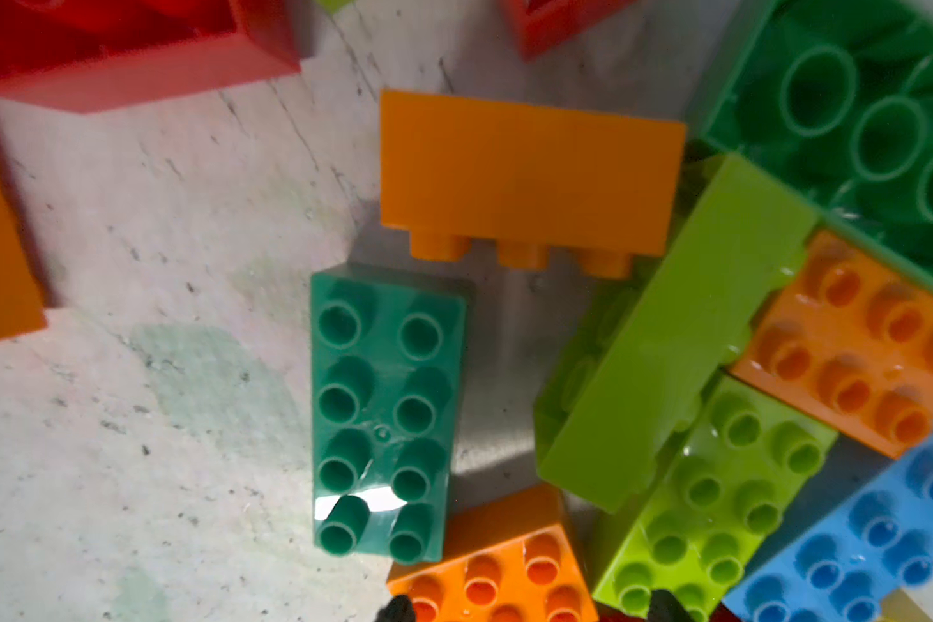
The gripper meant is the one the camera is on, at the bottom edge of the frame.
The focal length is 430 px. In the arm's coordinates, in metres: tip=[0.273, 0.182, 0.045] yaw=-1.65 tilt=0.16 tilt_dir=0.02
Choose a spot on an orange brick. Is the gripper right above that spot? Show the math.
Orange brick: at (504, 594)
Where the gripper would land: (525, 563)
Error right in the picture: about -0.005 m
Error up in the picture: about -0.010 m
Picture right, in the arm's axes = (cos(yaw), sin(yaw)) = (cos(-1.65), sin(-1.65)) = (-0.079, -0.997)
Picture up, in the arm's axes = (-sin(yaw), cos(yaw)) = (0.997, -0.079)
Move = error right * picture right + error up * picture up = -0.005 * (-0.079, -0.997) + (-0.010) * (0.997, -0.079) = (-0.010, 0.006) m
Goal = tip + move = (0.273, 0.182) + (-0.010, 0.006) = (0.263, 0.188) m
Distance to move = sqrt((-0.010)^2 + 0.006^2) = 0.012 m
Lined up (within 0.02 m)? 0.012 < 0.02, so yes
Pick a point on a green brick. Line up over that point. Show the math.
Green brick: at (385, 317)
Where the gripper would land: (525, 563)
Error right in the picture: about -0.029 m
Error up in the picture: about 0.059 m
Picture right, in the arm's axes = (cos(yaw), sin(yaw)) = (cos(-1.65), sin(-1.65)) = (-0.079, -0.997)
Picture up, in the arm's axes = (-sin(yaw), cos(yaw)) = (0.997, -0.079)
Move = error right * picture right + error up * picture up = -0.029 * (-0.079, -0.997) + 0.059 * (0.997, -0.079) = (0.061, 0.024) m
Goal = tip + move = (0.273, 0.182) + (0.061, 0.024) = (0.334, 0.206) m
Distance to move = sqrt(0.061^2 + 0.024^2) = 0.066 m
Lined up before the move (within 0.02 m)? 0.066 >= 0.02, so no
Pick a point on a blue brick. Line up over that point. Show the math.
Blue brick: at (875, 517)
Where the gripper would land: (525, 563)
Error right in the picture: about 0.082 m
Error up in the picture: about 0.016 m
Picture right, in the arm's axes = (cos(yaw), sin(yaw)) = (cos(-1.65), sin(-1.65)) = (-0.079, -0.997)
Picture up, in the arm's axes = (-sin(yaw), cos(yaw)) = (0.997, -0.079)
Move = error right * picture right + error up * picture up = 0.082 * (-0.079, -0.997) + 0.016 * (0.997, -0.079) = (0.009, -0.083) m
Goal = tip + move = (0.273, 0.182) + (0.009, -0.083) = (0.282, 0.099) m
Distance to move = sqrt(0.009^2 + (-0.083)^2) = 0.083 m
Lined up before the move (within 0.02 m)? 0.083 >= 0.02, so no
